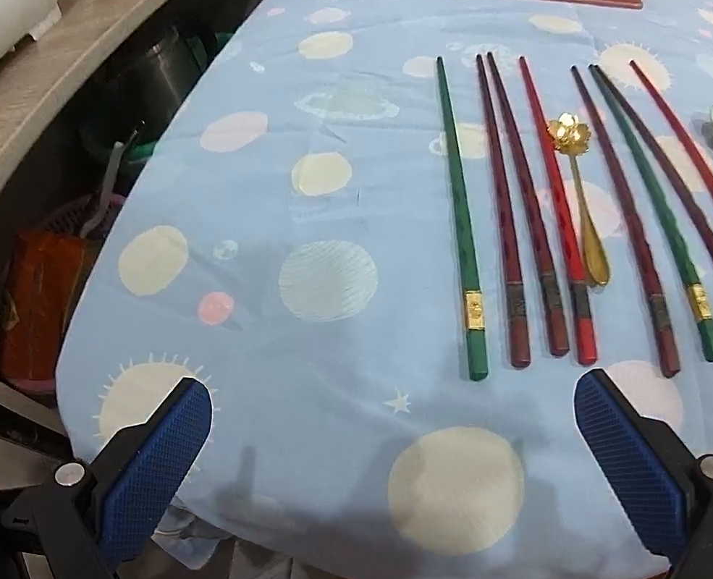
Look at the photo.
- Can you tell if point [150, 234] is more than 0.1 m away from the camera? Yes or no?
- yes
